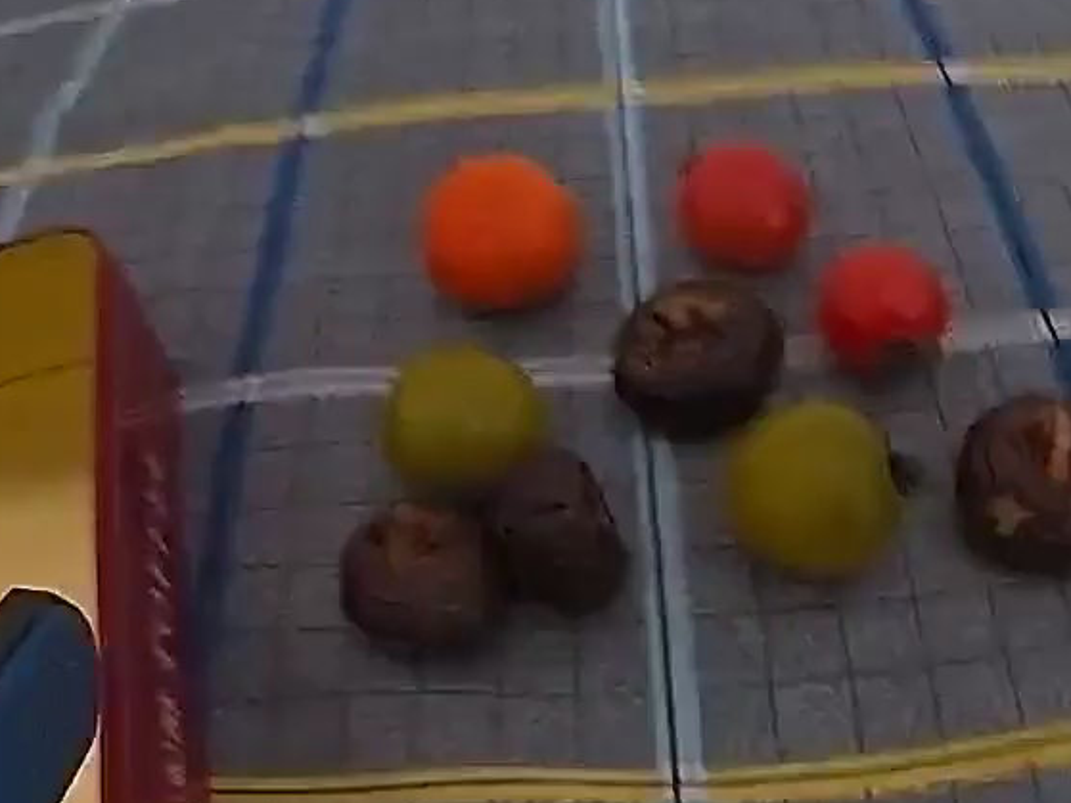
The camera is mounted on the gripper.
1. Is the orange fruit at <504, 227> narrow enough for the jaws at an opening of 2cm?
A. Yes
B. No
B
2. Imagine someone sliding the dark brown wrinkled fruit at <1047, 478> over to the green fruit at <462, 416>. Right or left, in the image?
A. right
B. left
B
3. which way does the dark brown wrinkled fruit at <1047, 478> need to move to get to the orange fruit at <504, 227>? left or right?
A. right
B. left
B
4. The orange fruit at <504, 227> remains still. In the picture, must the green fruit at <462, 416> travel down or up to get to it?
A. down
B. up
B
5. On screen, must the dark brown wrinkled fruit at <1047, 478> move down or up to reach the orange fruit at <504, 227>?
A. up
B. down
A
